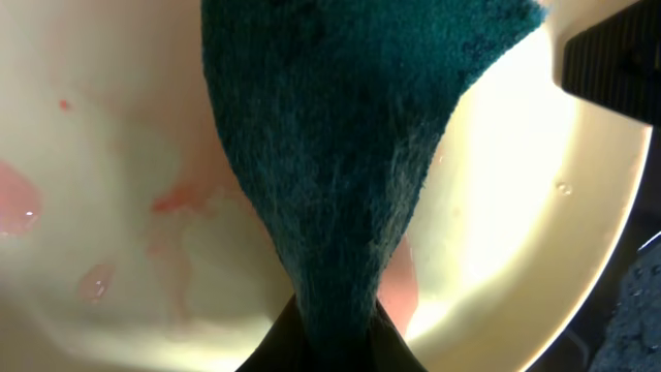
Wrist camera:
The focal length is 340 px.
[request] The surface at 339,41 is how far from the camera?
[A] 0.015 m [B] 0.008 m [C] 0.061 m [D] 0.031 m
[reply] [C]
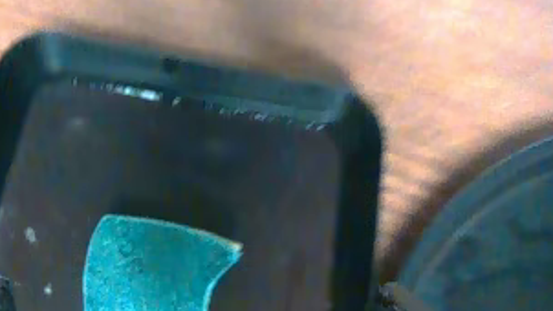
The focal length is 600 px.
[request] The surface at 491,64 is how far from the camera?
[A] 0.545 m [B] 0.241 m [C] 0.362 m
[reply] [C]
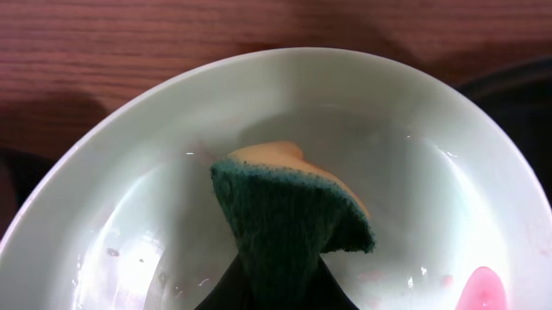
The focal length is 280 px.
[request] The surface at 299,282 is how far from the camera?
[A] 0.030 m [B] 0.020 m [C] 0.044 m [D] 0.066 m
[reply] [D]
